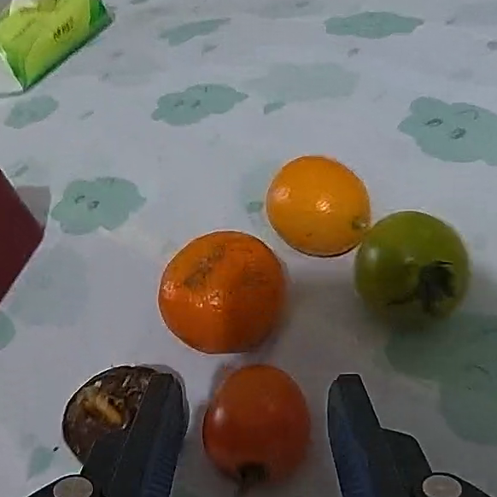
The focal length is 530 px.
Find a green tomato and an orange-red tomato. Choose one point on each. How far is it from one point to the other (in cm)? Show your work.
Green tomato: at (413, 273), depth ~ 14.4 cm
Orange-red tomato: at (256, 423), depth ~ 12.9 cm
Offset across the image ~ 5.8 cm
Depth offset = 14.4 - 12.9 = 1.5 cm
Total distance = sqrt(offset across the image**2 + depth offset**2) = sqrt(5.8**2 + 1.5**2) = 6.0 cm
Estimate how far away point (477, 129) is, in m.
0.220
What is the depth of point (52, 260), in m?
0.249
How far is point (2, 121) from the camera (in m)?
0.416
